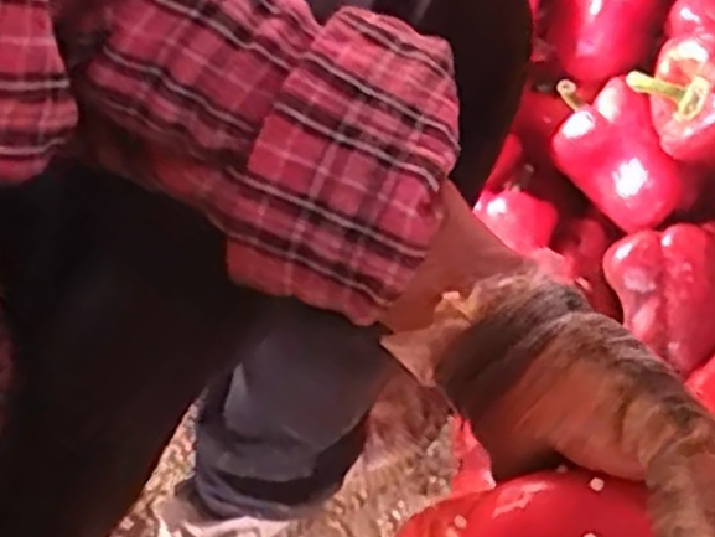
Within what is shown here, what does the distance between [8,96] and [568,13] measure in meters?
0.587

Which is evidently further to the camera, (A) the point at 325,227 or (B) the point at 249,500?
(B) the point at 249,500

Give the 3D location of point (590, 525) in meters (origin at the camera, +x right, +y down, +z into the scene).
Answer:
(0.072, 0.079, 0.289)

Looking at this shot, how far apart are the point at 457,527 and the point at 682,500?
0.074 m

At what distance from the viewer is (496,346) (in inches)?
12.65

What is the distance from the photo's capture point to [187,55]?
1.145ft

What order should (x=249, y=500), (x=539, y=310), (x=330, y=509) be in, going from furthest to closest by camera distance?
(x=330, y=509), (x=249, y=500), (x=539, y=310)

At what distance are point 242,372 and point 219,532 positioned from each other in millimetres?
164

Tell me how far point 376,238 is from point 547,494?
105 millimetres

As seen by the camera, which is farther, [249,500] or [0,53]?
[249,500]

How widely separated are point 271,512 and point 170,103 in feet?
1.395

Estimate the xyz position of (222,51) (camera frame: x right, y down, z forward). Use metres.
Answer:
(-0.046, -0.077, 0.347)

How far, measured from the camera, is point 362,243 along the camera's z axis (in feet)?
1.109

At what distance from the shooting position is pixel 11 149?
30.0 cm

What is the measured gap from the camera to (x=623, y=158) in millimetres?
709

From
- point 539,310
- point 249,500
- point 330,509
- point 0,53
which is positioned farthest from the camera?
point 330,509

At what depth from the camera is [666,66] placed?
67.9 centimetres

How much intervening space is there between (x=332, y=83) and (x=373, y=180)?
0.127 ft

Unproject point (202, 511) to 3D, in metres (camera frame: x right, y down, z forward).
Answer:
(-0.106, 0.172, 0.719)

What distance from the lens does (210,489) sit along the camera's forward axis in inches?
27.99

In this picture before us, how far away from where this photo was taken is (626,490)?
29.1 cm

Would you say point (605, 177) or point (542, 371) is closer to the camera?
point (542, 371)

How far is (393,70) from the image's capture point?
1.158 feet
